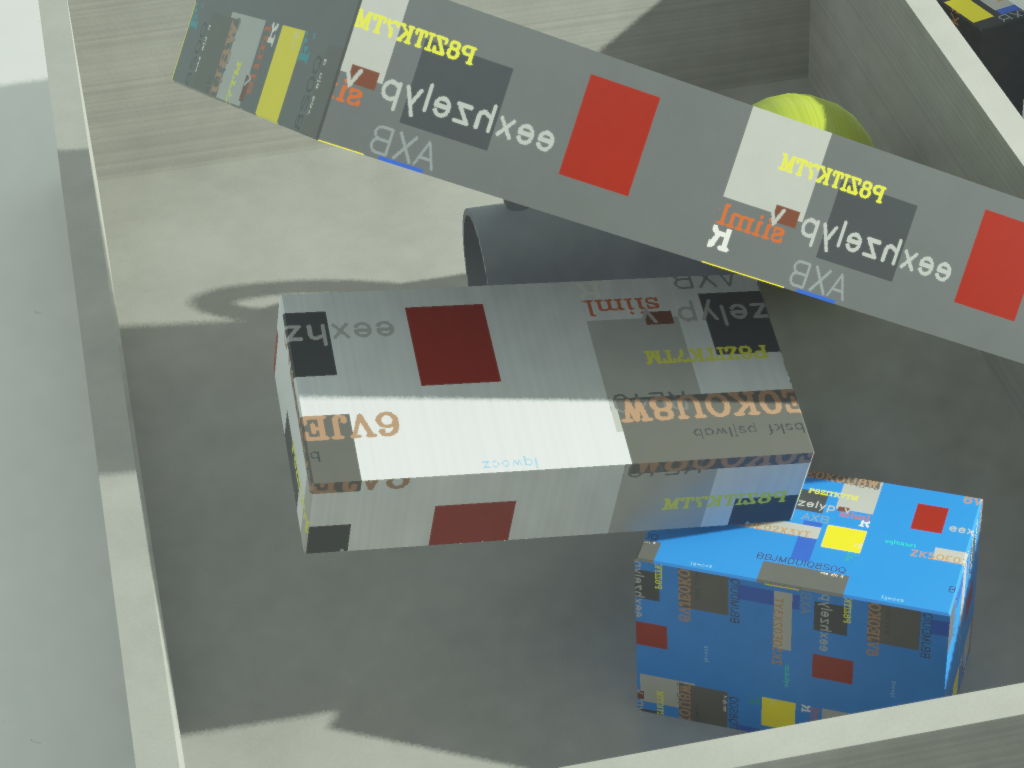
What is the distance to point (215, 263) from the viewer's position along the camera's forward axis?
122.3 cm

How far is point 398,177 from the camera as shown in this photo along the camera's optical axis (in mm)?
1278

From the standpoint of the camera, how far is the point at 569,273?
110.9 centimetres

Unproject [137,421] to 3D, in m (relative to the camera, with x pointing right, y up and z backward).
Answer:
(-0.165, -0.017, -1.125)

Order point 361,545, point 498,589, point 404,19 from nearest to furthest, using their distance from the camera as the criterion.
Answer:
point 404,19, point 361,545, point 498,589

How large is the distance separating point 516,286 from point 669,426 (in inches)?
3.25

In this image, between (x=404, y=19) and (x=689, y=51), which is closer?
(x=404, y=19)

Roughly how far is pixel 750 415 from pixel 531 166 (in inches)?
5.38

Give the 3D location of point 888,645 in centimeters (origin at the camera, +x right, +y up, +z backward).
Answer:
(13.4, -9.3, -90.6)

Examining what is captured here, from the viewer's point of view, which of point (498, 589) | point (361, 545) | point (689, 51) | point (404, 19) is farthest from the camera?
point (689, 51)

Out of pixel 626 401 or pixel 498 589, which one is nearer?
pixel 626 401

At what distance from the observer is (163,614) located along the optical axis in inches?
40.22

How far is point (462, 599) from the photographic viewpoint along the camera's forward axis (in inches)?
40.19

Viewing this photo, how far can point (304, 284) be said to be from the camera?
1205 millimetres

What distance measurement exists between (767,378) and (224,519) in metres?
0.26

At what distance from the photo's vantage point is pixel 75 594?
3.406 ft

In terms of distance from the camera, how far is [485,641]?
3.282ft

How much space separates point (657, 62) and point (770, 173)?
1.505 ft

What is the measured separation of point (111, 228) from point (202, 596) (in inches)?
11.21

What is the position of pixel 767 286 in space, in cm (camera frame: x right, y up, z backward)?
(11.9, 4.5, -118.7)

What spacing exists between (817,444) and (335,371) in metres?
0.27

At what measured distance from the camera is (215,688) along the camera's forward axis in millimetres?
986
